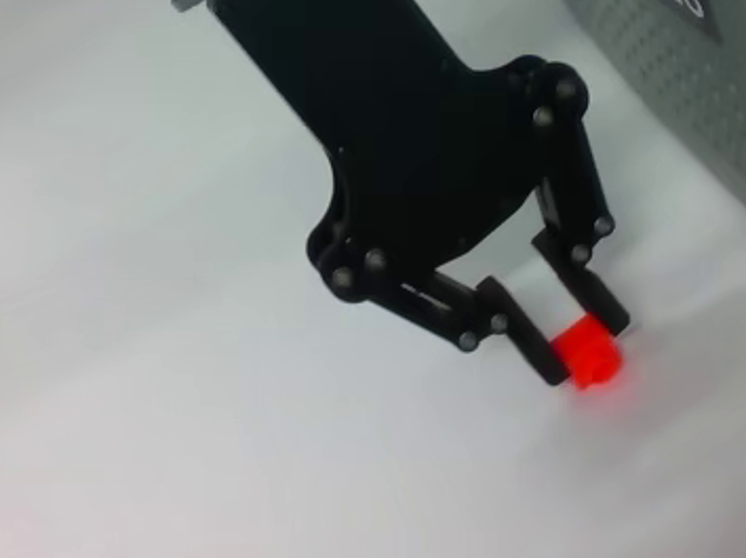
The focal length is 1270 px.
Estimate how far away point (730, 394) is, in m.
0.346
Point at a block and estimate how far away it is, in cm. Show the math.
Position in the image: (599, 365)
Opposite edges: (577, 327), (605, 381)
Apparent size = sqrt((605 - 577)^2 + (381 - 327)^2) = 61 px
Real size ≈ 1.8 cm
Distance = focal length * real size / apparent size = 1270 * 1.8 / 61 = 37.5 cm
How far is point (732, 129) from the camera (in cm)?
33.7
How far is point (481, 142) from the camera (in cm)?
30.6
